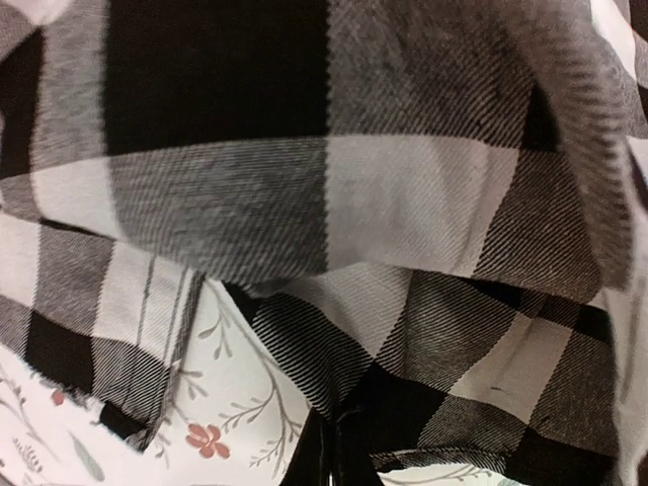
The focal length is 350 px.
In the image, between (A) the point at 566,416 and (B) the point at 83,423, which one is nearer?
(A) the point at 566,416

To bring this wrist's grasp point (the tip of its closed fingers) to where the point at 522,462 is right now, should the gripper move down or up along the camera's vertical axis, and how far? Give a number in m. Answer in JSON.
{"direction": "down", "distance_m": 0.032}

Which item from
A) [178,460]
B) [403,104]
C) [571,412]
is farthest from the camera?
[178,460]

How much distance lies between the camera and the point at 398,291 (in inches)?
4.06

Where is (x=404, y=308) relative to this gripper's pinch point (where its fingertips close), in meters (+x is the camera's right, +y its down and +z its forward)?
(0.023, -0.032, 0.011)

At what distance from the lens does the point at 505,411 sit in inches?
4.05

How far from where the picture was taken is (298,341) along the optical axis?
0.310 feet

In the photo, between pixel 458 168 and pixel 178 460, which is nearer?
pixel 458 168

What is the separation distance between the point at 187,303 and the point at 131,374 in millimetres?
40

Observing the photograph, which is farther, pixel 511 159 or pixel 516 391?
pixel 516 391

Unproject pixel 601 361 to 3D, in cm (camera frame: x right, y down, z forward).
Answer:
(10.0, 4.4, 9.2)

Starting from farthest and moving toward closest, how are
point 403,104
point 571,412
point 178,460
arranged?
point 178,460 > point 571,412 > point 403,104

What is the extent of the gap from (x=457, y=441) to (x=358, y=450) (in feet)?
0.20

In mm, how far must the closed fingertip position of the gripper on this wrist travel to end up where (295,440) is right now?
32

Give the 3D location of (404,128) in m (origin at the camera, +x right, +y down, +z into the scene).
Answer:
(0.015, -0.021, 0.061)

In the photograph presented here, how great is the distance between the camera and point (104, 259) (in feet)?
0.37

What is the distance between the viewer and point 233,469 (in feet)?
0.37

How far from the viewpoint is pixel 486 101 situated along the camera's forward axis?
6.0 cm

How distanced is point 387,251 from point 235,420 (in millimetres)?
90

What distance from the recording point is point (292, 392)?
0.11 m

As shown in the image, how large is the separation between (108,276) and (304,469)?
98mm

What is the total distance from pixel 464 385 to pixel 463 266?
57 millimetres

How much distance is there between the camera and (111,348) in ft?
0.37

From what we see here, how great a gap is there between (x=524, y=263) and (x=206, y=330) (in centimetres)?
10.1

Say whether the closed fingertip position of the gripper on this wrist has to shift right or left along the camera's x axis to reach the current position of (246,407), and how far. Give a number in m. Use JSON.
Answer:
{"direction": "left", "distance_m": 0.030}

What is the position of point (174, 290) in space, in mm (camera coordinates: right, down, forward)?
(-52, 17, 111)

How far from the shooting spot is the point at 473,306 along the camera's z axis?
0.336 ft
